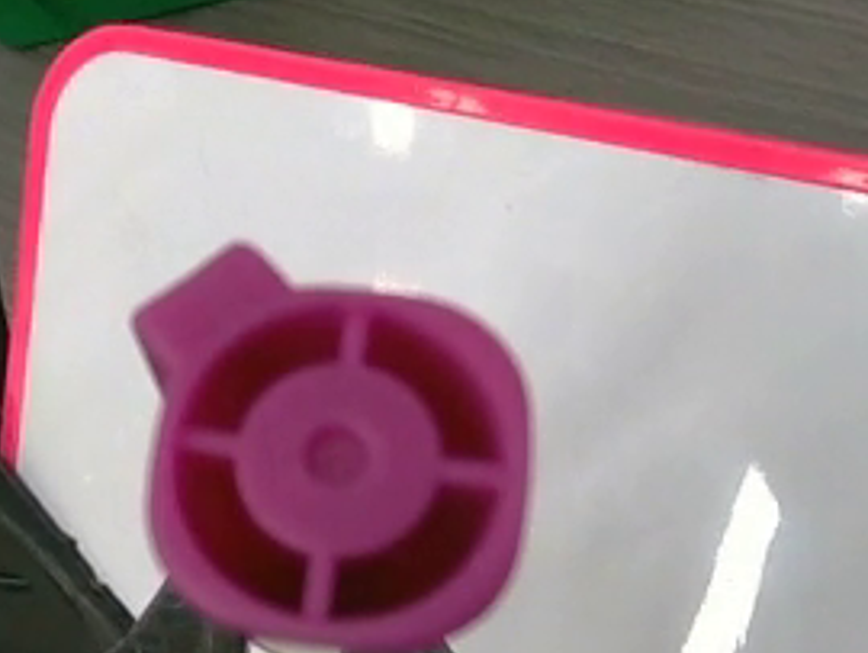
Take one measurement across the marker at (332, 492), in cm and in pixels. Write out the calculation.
Physical size ≈ 2.0 cm
Endpoints: (332, 287), (332, 648)
Size in pixels = 648 − 287 = 361 px
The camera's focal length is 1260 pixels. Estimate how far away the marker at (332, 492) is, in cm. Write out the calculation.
Distance = focal length × physical size / size in pixels = 1260 × 2.0 / 361 = 7.0 cm
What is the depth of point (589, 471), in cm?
23.8
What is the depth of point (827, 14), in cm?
42.4
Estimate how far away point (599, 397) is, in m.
0.235
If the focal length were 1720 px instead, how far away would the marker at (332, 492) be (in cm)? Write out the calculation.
Distance = focal length × physical size / size in pixels = 1720 × 2.0 / 361 = 9.5 cm
